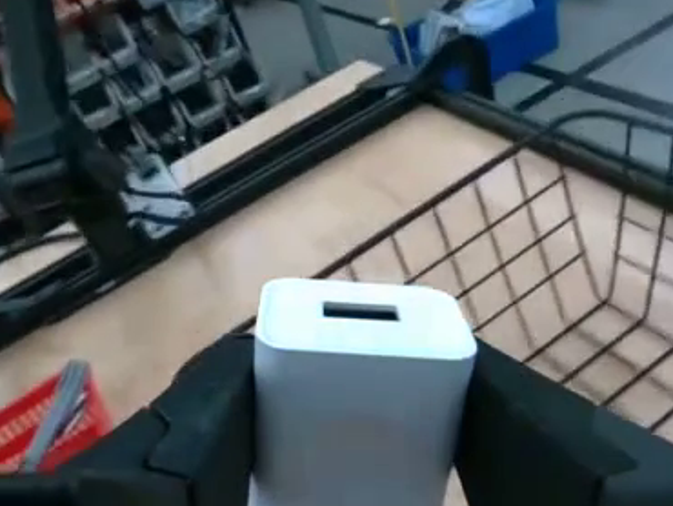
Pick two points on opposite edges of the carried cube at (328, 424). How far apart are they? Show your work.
Real size ≈ 3.1 cm
Endpoints: (257, 421), (457, 432)
Size in the image = √((457 − 257)² + (432 − 421)²) = 200 px
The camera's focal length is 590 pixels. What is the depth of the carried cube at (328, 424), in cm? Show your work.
Distance from the camera = focal length × real size ÷ size in the image = 590 × 3.1 ÷ 200 = 9.1 cm
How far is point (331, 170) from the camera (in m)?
0.609
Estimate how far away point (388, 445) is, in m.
0.092
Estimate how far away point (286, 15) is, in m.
3.438
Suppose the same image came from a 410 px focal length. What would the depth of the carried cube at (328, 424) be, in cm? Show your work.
Distance from the camera = focal length × real size ÷ size in the image = 410 × 3.1 ÷ 200 = 6.4 cm
